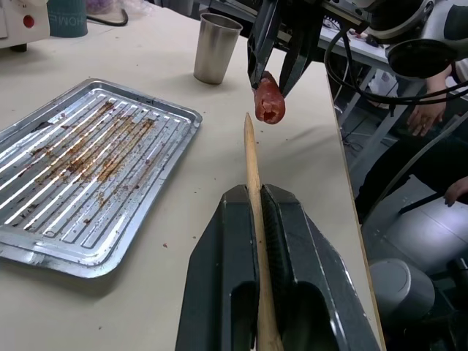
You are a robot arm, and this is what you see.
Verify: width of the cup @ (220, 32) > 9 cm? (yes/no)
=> No.
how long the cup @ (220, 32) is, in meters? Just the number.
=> 0.101
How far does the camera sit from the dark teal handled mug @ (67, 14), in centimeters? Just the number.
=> 41.2
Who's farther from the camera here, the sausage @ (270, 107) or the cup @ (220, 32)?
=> cup
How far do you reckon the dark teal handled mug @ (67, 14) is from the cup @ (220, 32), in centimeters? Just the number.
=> 22.7
